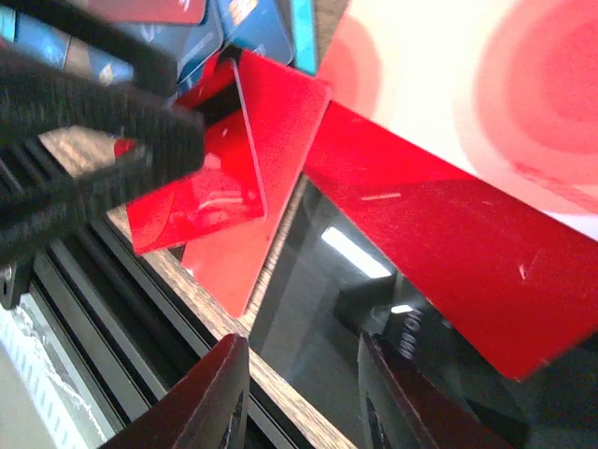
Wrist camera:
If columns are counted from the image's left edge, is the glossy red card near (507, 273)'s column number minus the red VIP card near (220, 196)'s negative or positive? Positive
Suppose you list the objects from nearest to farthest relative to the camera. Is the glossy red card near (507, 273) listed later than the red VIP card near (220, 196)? No
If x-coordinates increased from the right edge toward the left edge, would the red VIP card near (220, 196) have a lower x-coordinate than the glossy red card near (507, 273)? No
